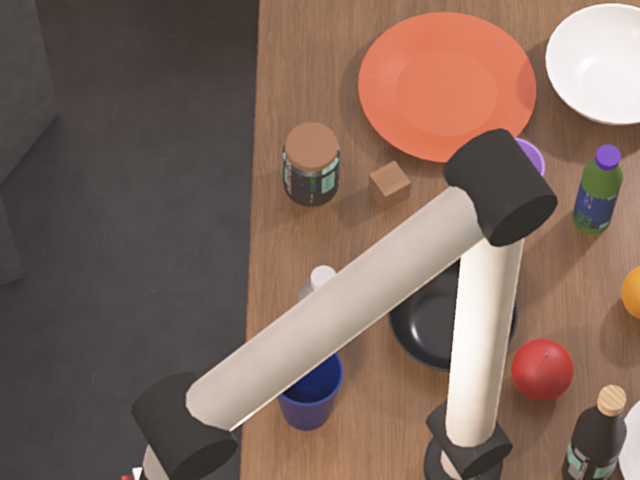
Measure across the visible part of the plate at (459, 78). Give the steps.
Actual span ≈ 23.6 cm
Endpoints: (365, 112), (525, 55)
Span in pixels = sqrt((525 - 365)^2 + (112 - 55)^2) = 170 px
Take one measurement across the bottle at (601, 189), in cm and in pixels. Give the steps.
Actual span ≈ 5.0 cm
Endpoints: (579, 184), (618, 194)
Span in pixels = sqrt((618 - 579)^2 + (194 - 184)^2) = 40 px
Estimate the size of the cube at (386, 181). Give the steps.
Actual span ≈ 5.0 cm
Endpoints: (380, 169), (398, 202)
Span in pixels = sqrt((398 - 380)^2 + (202 - 169)^2) = 38 px
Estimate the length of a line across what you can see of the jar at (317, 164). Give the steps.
Actual span ≈ 7.1 cm
Endpoints: (283, 164), (339, 164)
Span in pixels = 339 - 283 = 56 px
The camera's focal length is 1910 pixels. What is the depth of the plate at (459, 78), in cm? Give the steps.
Distance from the camera = focal length * actual span / span in pixels = 1910 * 23.6 / 170 = 265.2 cm
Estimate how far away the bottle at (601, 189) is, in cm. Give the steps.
Distance from the camera = focal length * actual span / span in pixels = 1910 * 5.0 / 40 = 238.8 cm
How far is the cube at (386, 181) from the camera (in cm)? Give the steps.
Distance from the camera = focal length * actual span / span in pixels = 1910 * 5.0 / 38 = 251.3 cm
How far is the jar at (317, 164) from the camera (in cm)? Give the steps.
Distance from the camera = focal length * actual span / span in pixels = 1910 * 7.1 / 56 = 242.2 cm
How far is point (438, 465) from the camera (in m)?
2.301
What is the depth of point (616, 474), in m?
2.334
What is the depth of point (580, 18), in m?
2.592
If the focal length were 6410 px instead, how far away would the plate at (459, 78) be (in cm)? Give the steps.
Distance from the camera = focal length * actual span / span in pixels = 6410 * 23.6 / 170 = 889.9 cm
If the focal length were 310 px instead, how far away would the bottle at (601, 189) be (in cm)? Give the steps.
Distance from the camera = focal length * actual span / span in pixels = 310 * 5.0 / 40 = 38.8 cm
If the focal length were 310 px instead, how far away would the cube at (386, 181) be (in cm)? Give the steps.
Distance from the camera = focal length * actual span / span in pixels = 310 * 5.0 / 38 = 40.8 cm
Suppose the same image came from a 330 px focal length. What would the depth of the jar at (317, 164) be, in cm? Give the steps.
Distance from the camera = focal length * actual span / span in pixels = 330 * 7.1 / 56 = 41.8 cm
